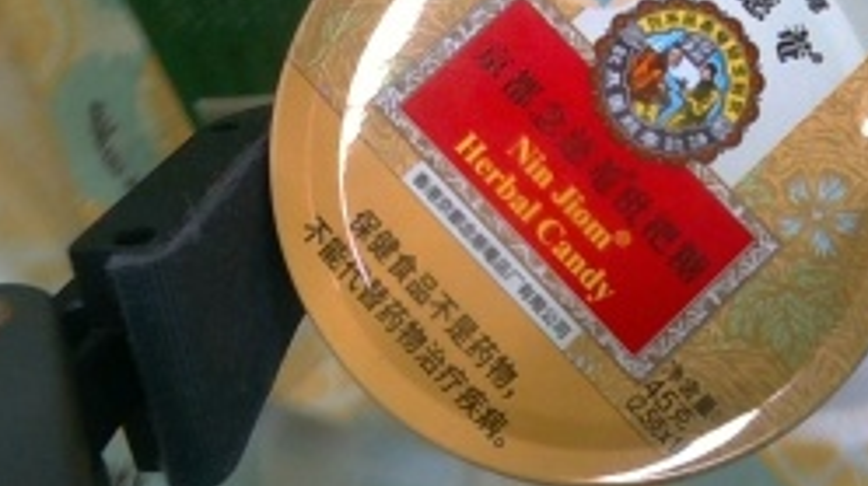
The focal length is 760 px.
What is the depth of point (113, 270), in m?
0.064
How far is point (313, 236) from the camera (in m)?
0.072
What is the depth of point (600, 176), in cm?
7.2
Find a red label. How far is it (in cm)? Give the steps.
Position in the image: (628, 229)
Opposite edges: (459, 53), (694, 298)
Size in the image = √((694 − 459)² + (298 − 53)²) = 339 px
True size ≈ 3.2 cm
Distance from the camera = focal length × true size / size in the image = 760 × 3.2 / 339 = 7.2 cm
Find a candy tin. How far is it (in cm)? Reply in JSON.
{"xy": [596, 148], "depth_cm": 7.2}
